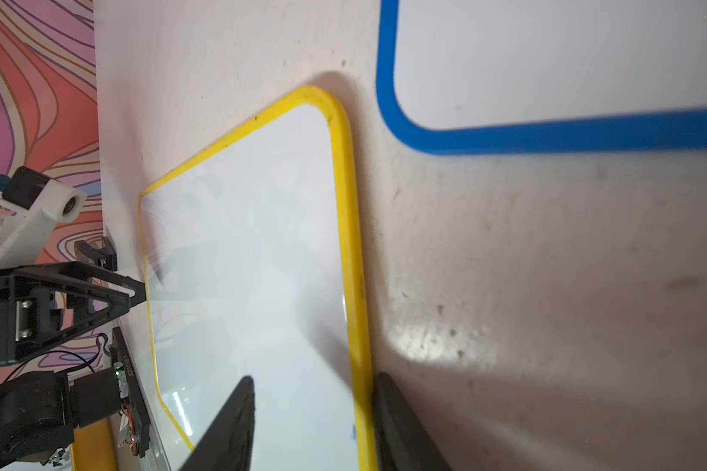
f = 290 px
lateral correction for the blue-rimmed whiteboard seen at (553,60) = right
